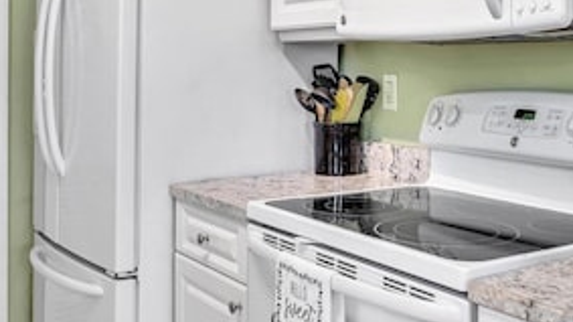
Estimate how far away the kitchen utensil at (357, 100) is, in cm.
245.3
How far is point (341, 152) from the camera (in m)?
2.40
